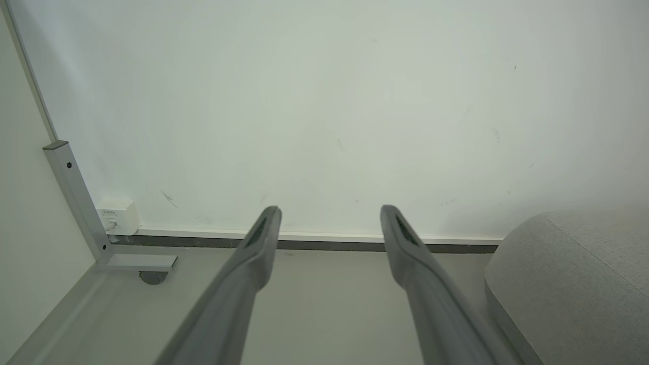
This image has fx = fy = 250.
So which is further, pixel 130,145 or the seat at pixel 573,274?

Pixel 130,145

More than 6.5 cm between the camera and pixel 397,231? (yes/no)

Yes

how much deeper in the frame is pixel 124,198 than pixel 533,290
(Unit: cm)

Roughly 19.2 cm

How far would I have to move to get from the seat at pixel 573,274 to pixel 124,198 in a straight line (cm)?

Roughly 107.0 cm

